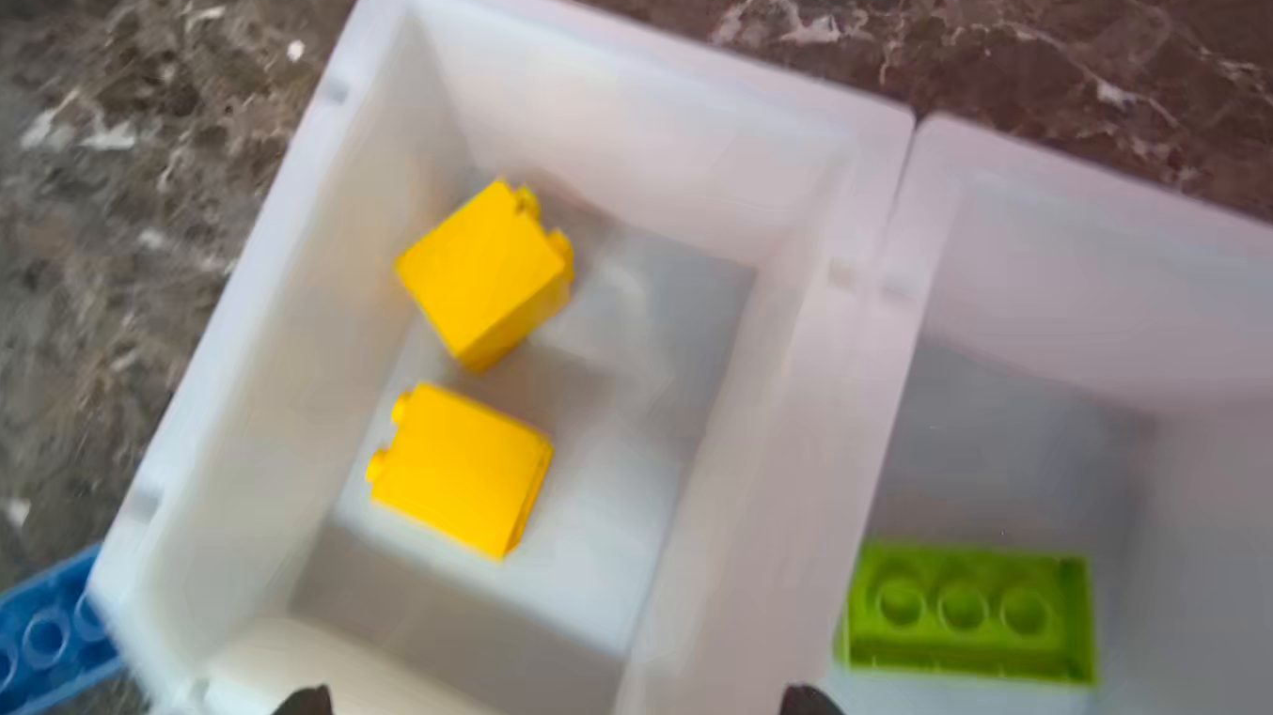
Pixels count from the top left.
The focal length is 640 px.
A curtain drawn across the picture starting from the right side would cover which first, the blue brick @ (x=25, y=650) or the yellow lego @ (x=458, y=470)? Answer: the yellow lego
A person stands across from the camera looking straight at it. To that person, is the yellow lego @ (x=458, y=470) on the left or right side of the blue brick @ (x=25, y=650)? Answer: left
